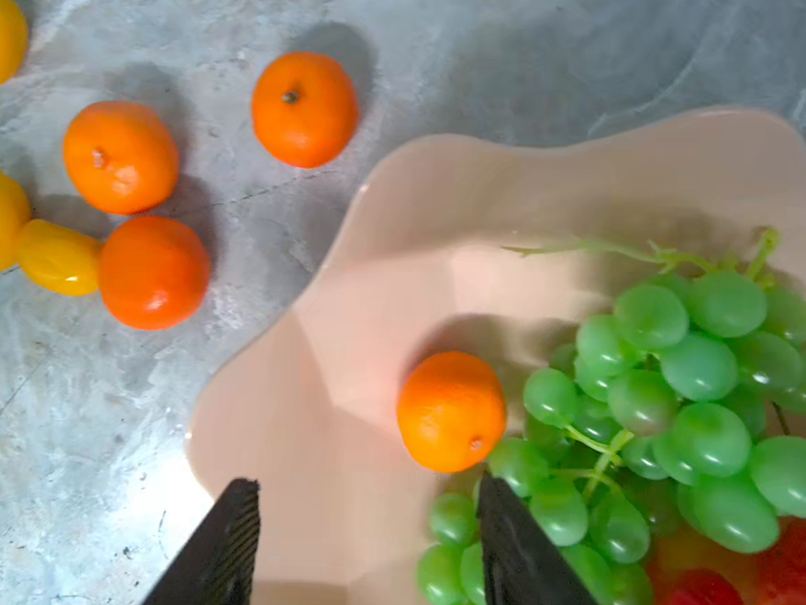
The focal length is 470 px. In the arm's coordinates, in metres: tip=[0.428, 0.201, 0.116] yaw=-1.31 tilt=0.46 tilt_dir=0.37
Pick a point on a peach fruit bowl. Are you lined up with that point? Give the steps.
Peach fruit bowl: pixel (401, 260)
Going straight down, the gripper lands at: (371, 377)
Gap right in the picture ≈ 0.010 m
Gap up in the picture ≈ 0.043 m
Picture right, in the arm's axes = (cos(yaw), sin(yaw)) = (cos(-1.31), sin(-1.31)) = (0.258, -0.966)
Picture up, in the arm's axes = (-sin(yaw), cos(yaw)) = (0.966, 0.258)
Move = gap right × picture right + gap up × picture up = 0.010 × (0.258, -0.966) + 0.043 × (0.966, 0.258) = (0.044, 0.001) m
Goal = tip + move = (0.428, 0.201) + (0.044, 0.001) = (0.472, 0.202) m
Length of the move = √(0.044² + 0.001²) = 0.044 m
Lined up (within 0.02 m)? 0.044 ≥ 0.02, so no
